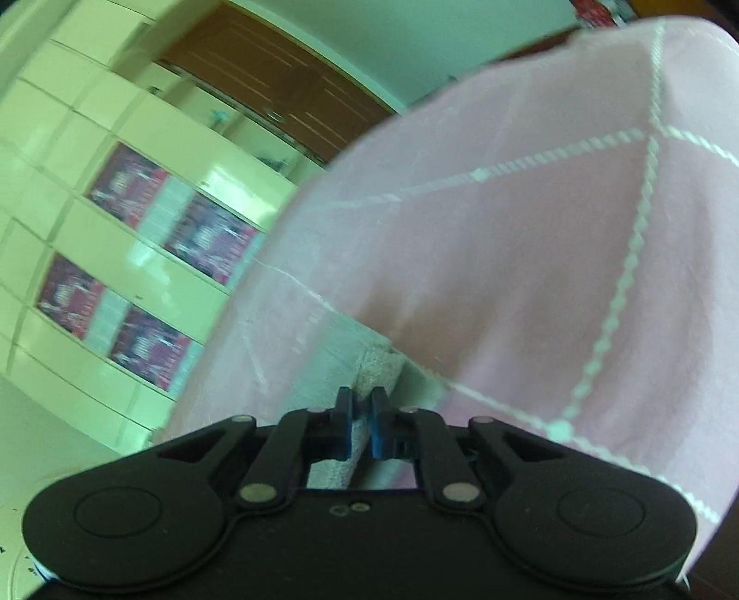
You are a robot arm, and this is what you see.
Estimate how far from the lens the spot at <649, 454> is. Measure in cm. The spot at <649, 454> lies at roughly 7.8cm from the camera.
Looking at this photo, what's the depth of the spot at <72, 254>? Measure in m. Looking through the camera, the spot at <72, 254> is about 1.483m away.
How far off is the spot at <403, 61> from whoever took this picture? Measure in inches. The depth of the spot at <403, 61> is 81.9in.
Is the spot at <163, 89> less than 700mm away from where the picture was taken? No.
